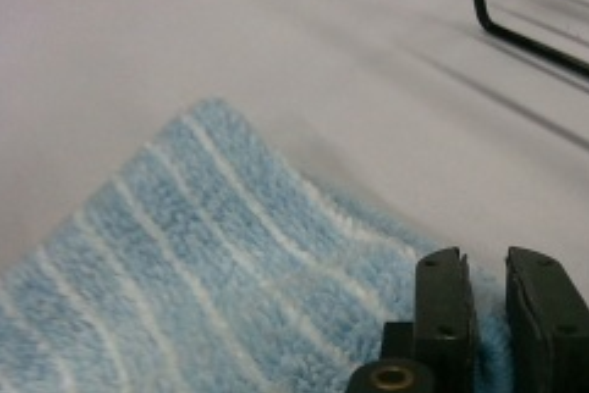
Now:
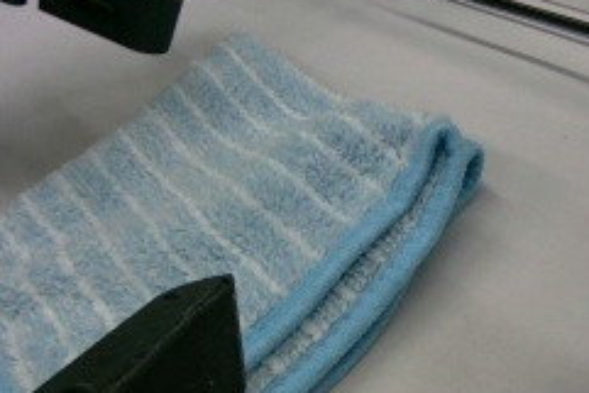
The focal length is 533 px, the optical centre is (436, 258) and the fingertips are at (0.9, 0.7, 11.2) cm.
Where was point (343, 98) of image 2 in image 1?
[355, 231]
